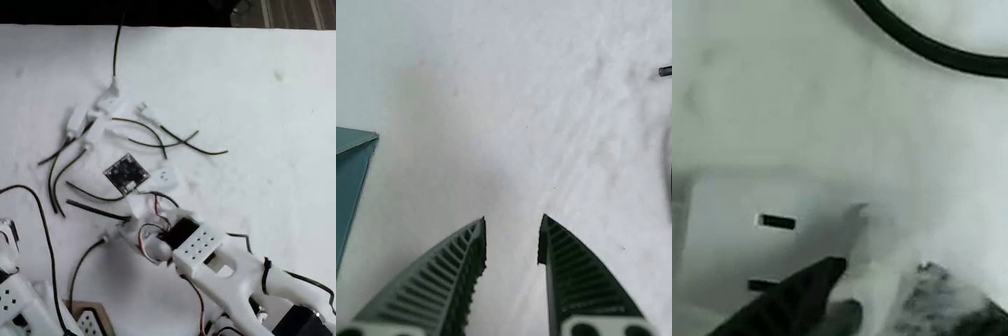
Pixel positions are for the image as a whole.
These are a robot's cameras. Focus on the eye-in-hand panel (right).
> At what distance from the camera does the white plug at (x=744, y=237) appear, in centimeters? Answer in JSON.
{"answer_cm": 14.7}
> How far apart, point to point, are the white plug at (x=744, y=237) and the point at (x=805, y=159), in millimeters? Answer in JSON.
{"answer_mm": 19}
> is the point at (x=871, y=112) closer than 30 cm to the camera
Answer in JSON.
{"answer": true}
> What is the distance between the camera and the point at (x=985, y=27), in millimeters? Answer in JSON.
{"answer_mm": 145}
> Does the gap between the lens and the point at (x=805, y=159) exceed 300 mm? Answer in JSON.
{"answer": false}
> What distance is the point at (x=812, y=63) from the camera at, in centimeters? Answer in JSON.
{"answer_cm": 14.9}
